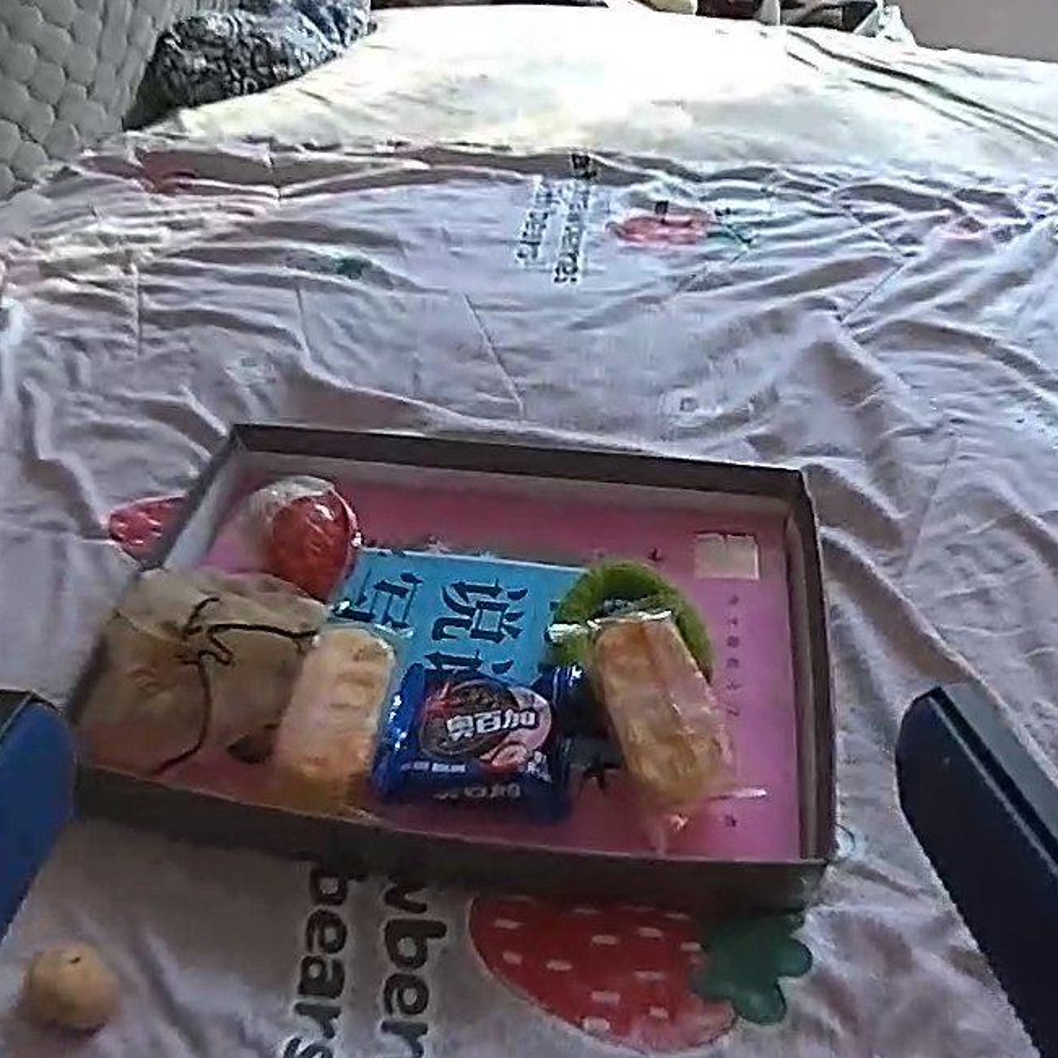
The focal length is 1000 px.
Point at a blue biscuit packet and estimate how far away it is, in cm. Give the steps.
Pixel: (460, 735)
Edge pixels: (382, 736), (567, 745)
Size in the image = sqrt((567 - 382)^2 + (745 - 736)^2) = 185 px
Physical size ≈ 7.2 cm
Depth = focal length * physical size / size in the image = 1000 * 7.2 / 185 = 38.9 cm
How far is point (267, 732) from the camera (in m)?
0.37
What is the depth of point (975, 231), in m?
0.79
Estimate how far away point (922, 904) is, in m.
0.31
